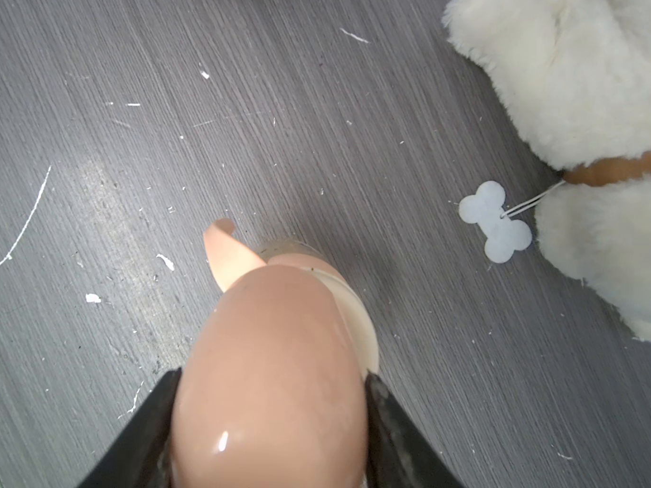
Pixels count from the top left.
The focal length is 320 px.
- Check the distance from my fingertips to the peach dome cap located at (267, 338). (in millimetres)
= 27
